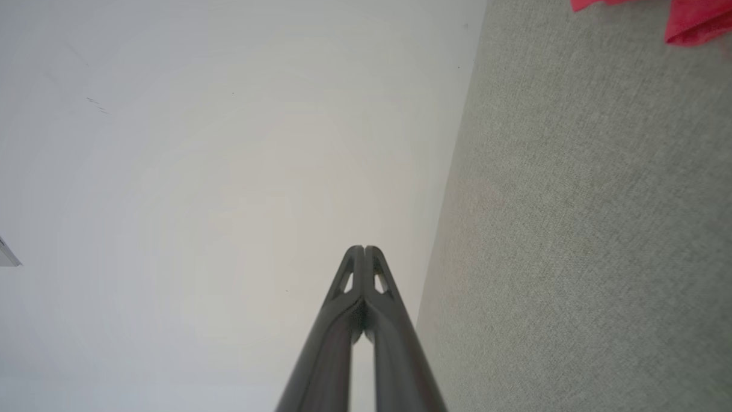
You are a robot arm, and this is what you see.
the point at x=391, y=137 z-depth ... 0.603 meters
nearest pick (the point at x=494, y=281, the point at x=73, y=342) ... the point at x=494, y=281
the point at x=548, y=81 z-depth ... 0.188 meters
